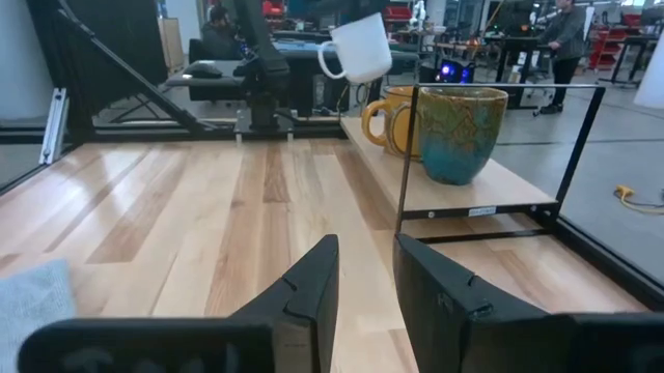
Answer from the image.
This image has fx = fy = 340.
end effector tip to the speckled olive-and-teal glazed mug at <462, 112> distance	0.323 metres
claw tip to the shelf board at <496, 190> distance	0.378 metres
